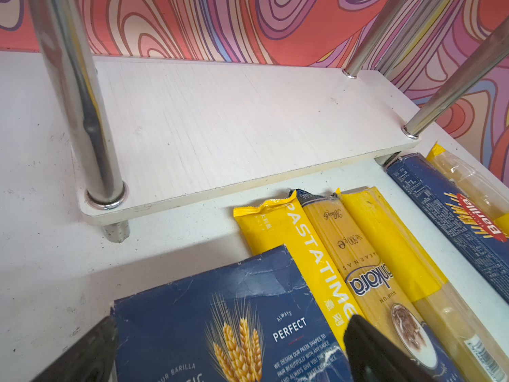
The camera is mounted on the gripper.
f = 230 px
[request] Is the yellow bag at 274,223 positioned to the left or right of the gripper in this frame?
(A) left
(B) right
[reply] (B) right
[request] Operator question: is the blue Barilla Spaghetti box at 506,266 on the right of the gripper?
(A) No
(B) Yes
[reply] (B) Yes
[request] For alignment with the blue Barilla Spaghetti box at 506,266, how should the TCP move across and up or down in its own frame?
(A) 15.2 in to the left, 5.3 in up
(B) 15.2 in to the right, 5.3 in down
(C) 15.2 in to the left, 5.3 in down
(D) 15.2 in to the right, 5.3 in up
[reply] (B) 15.2 in to the right, 5.3 in down
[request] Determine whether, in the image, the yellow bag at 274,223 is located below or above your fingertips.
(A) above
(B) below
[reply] (A) above
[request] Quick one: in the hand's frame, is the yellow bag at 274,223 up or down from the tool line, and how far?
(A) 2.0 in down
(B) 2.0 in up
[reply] (A) 2.0 in down
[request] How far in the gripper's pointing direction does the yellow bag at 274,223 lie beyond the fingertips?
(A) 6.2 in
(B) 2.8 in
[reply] (A) 6.2 in
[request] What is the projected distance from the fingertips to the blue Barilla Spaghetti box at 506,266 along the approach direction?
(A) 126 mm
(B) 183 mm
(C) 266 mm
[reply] (B) 183 mm
